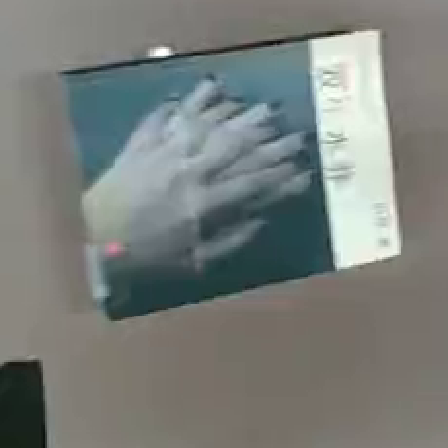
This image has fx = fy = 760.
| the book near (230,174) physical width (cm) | 21.0 |
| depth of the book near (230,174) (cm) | 50.0 |
